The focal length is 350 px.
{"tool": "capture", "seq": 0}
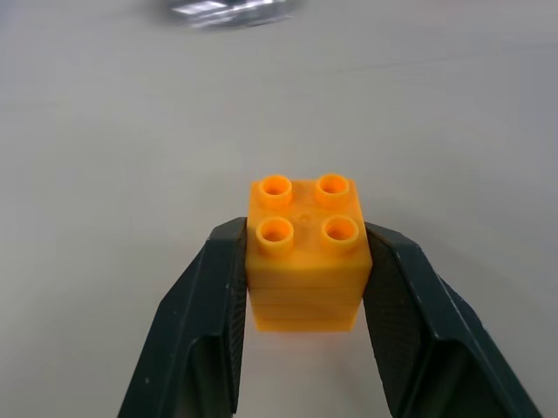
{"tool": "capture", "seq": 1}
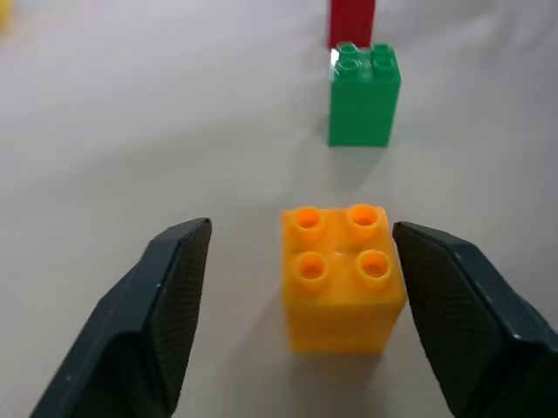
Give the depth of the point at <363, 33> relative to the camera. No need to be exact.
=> around 231 mm
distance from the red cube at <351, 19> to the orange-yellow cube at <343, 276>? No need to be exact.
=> around 199 mm
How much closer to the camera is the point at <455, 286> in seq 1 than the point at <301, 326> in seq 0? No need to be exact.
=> 28 mm
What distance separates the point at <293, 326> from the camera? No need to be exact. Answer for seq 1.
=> around 100 mm
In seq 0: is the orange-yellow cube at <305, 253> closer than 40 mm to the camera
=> nope
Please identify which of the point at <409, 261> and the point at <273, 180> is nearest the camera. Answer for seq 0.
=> the point at <409, 261>
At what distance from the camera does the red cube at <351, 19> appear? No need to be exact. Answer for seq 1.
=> around 225 mm
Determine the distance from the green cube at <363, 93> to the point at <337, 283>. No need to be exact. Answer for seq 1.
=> around 105 mm
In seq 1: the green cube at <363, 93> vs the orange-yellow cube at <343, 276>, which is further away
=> the green cube
